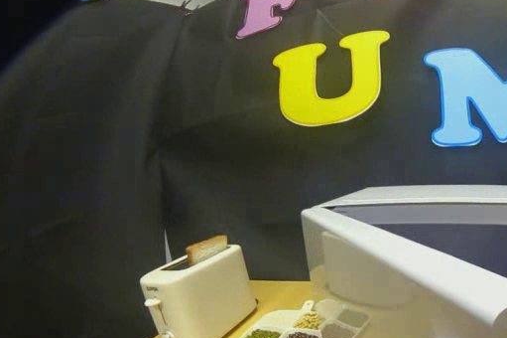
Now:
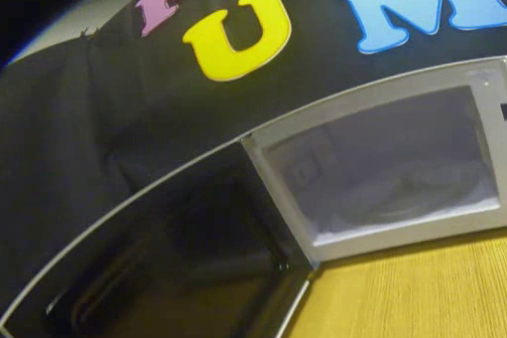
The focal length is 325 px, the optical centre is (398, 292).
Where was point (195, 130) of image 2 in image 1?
[250, 165]
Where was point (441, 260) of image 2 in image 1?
out of view
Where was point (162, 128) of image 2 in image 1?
[218, 149]
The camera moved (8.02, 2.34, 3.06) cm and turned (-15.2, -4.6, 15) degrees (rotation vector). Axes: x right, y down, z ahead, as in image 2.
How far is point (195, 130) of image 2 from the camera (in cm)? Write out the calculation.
Match in image 1: (250, 165)
Lens distortion: too large to triangulate
Depth: about 60.8 cm
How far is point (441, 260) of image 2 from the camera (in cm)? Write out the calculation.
Match in image 1: out of view, so can't triangulate
Depth: about 38.2 cm
